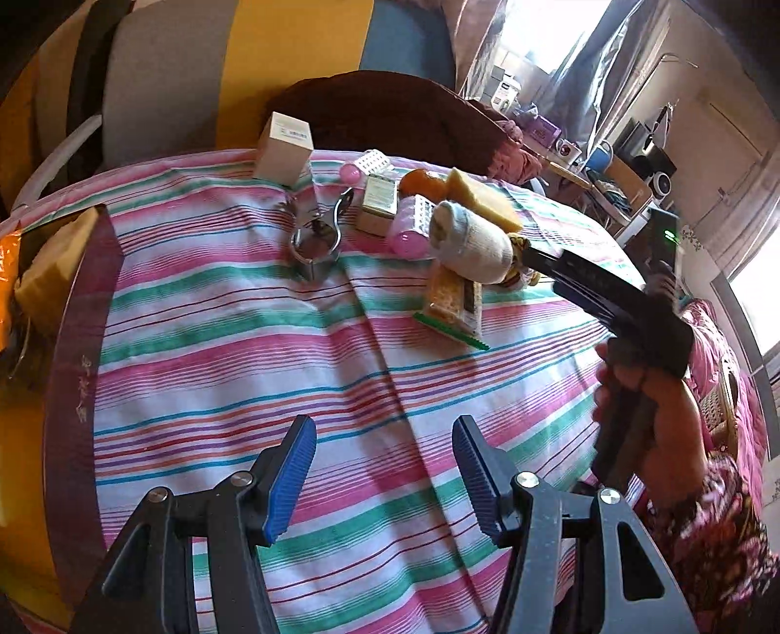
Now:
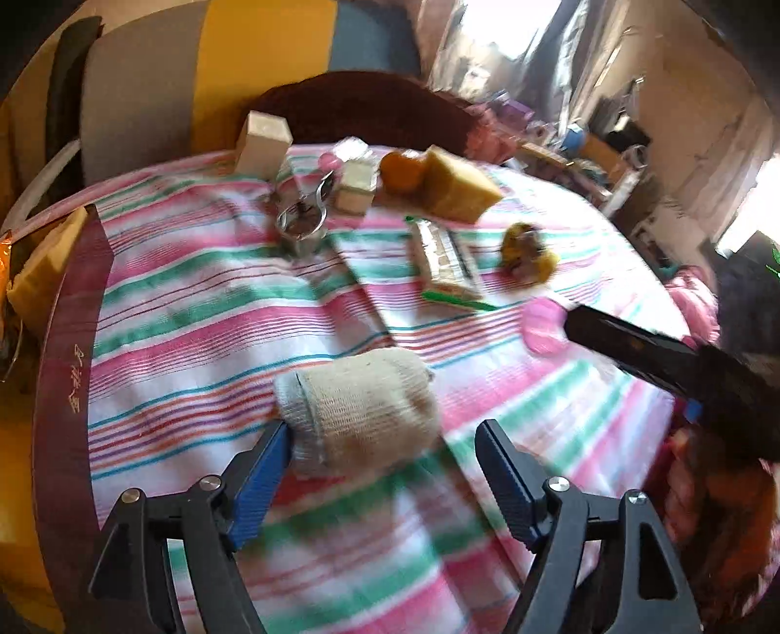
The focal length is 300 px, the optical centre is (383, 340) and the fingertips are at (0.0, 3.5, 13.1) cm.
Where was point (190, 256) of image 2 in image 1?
[202, 269]
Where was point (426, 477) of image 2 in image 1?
[409, 512]
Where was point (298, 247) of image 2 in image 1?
[310, 270]
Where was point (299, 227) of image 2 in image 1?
[313, 247]
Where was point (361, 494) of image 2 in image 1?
[349, 524]
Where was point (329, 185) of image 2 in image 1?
[347, 202]
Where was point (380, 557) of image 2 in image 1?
[360, 581]
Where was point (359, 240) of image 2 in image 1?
[372, 267]
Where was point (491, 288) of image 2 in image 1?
[493, 326]
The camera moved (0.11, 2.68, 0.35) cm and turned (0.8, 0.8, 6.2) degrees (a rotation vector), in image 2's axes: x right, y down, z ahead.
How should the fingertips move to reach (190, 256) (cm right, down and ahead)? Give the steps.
In image 1: (202, 269)
Lens distortion: too large to triangulate
Depth ~ 18.0 cm
Right of the camera ~ -14.1 cm
Down from the camera ~ -6.1 cm
From the fingertips = (right, down, depth) - fingertips = (-14.1, -6.1, 18.0) - (0.0, 3.5, 13.1) = (-14.1, -9.6, 4.9) cm
Would the fingertips close on that exact spot? no
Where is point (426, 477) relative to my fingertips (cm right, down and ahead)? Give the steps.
In image 1: (409, 512)
Lens distortion: too large to triangulate
Depth ~ 14.7 cm
Right of the camera ~ 2.3 cm
Down from the camera ~ 7.3 cm
From the fingertips = (right, down, depth) - fingertips = (2.3, 7.3, 14.7) - (0.0, 3.5, 13.1) = (2.3, 3.8, 1.6) cm
Would the fingertips close on that exact spot? no
